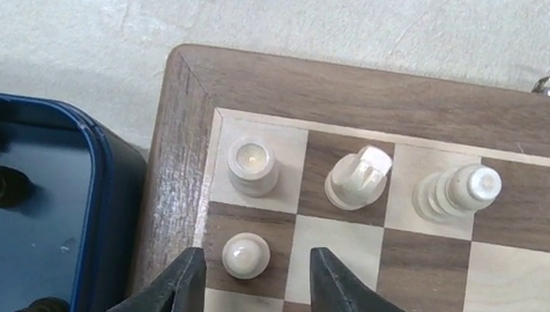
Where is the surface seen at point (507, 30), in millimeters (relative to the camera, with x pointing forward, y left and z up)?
(212, -95, 51)

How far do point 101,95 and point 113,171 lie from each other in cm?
6.7

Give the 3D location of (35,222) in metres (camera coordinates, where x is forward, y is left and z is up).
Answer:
(0.194, 0.095, -0.026)

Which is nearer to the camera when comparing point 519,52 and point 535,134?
point 535,134

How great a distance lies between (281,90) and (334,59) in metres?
0.04

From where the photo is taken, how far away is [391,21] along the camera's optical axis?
0.21m

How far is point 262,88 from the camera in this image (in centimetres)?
18.1

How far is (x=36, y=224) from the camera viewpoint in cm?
19.3

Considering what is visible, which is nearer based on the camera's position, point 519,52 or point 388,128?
point 388,128

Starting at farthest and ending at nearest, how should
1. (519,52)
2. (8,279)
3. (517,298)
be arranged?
(519,52)
(8,279)
(517,298)

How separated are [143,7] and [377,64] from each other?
0.322ft

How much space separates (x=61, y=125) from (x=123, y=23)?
0.05 m

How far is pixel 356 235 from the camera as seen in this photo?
0.565 feet

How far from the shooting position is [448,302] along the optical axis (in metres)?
0.17

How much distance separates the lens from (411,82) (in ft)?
0.60

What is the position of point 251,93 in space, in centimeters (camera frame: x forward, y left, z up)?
(18.0, 0.9, 2.2)

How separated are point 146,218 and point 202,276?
0.160ft

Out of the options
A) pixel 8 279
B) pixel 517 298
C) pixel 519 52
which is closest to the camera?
pixel 517 298

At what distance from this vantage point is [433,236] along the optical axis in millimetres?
172

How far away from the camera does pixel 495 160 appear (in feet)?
0.58

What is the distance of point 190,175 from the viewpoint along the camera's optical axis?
0.574 ft

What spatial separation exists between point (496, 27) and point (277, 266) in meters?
0.13

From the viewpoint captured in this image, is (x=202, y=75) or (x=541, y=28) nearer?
(x=202, y=75)
